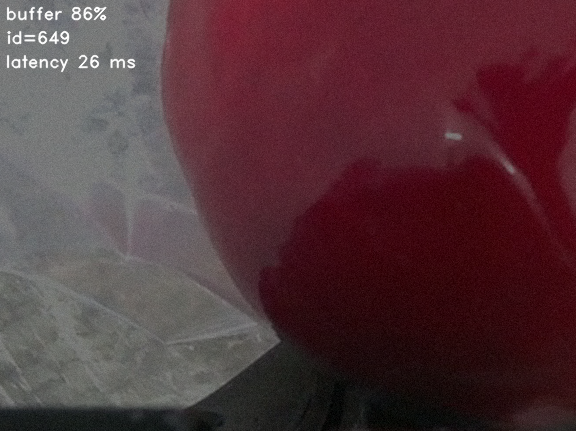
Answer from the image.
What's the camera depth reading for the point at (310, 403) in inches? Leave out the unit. 3.3
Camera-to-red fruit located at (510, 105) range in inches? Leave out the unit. 2.8
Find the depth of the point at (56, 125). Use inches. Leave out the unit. 6.2
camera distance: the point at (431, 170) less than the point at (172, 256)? Yep.
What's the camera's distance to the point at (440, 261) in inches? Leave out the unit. 3.1
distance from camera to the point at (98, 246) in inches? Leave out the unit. 7.1
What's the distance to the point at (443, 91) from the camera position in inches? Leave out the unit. 2.9
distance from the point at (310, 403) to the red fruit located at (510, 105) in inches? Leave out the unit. 1.6
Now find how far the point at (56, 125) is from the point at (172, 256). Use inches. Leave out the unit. 1.6
